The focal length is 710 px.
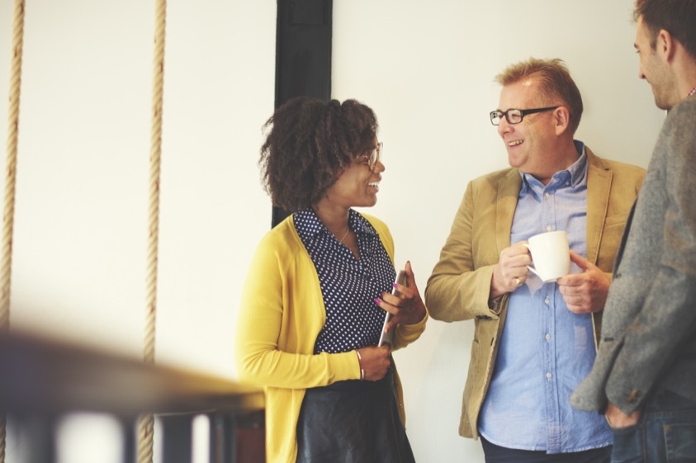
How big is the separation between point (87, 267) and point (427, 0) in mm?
1466

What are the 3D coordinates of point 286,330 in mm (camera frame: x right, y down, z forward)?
(-147, 233, 1665)

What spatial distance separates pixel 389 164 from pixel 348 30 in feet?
1.57

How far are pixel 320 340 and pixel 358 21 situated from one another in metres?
1.23

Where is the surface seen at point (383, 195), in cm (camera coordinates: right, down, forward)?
(12, -12, 237)

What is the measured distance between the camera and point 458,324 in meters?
2.37

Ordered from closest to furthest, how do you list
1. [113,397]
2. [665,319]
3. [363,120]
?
[113,397] < [665,319] < [363,120]

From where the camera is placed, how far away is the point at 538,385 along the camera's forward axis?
1771 mm

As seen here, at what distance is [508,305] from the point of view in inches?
73.1

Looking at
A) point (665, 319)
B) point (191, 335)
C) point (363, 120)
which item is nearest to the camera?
point (665, 319)

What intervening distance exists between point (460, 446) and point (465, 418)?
1.54ft

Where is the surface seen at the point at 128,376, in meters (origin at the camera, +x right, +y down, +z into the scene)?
(-0.13, 0.09, 0.42)

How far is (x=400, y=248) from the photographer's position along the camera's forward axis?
2370 millimetres

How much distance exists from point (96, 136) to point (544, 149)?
57.2 inches

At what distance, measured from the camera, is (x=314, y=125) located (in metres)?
1.81

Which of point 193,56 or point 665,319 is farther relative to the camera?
point 193,56

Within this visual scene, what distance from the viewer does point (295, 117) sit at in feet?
6.01

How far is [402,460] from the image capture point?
68.8 inches

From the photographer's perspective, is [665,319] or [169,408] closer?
[169,408]

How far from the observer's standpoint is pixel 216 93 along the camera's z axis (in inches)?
93.7

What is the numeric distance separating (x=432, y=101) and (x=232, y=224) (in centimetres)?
79

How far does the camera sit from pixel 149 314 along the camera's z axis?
1.24m

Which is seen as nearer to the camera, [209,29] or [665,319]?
[665,319]
